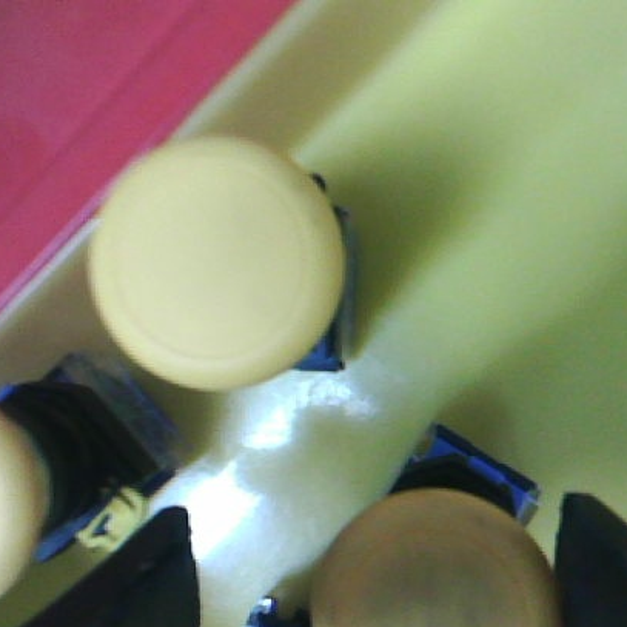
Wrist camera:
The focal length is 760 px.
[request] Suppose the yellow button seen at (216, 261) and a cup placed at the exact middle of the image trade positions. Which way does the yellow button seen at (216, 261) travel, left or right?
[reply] right
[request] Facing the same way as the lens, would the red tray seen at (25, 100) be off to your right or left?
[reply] left
